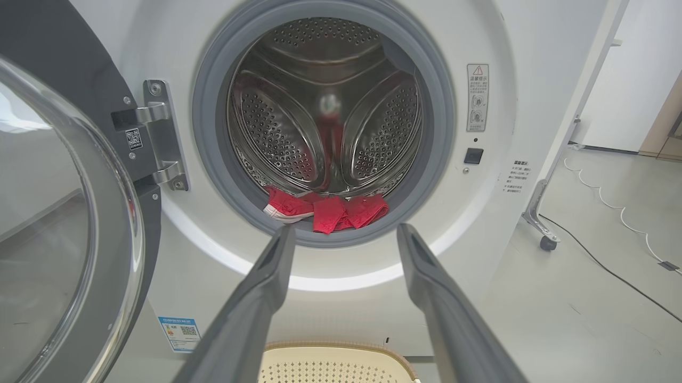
Looking at this photo, is pixel (390, 352) or pixel (98, 290) farther from where the picture was taken?
=> pixel (390, 352)
For this image, determine the depth of pixel (354, 119).
=> about 61.2 cm
Which is closest to the camera between pixel (613, 224) and pixel (222, 252)?
=> pixel (222, 252)
Is distance camera to pixel (391, 17) smaller than 41 cm?
=> yes
How far do you reckon pixel (222, 252) is from pixel (613, 224)?
=> about 167.8 cm
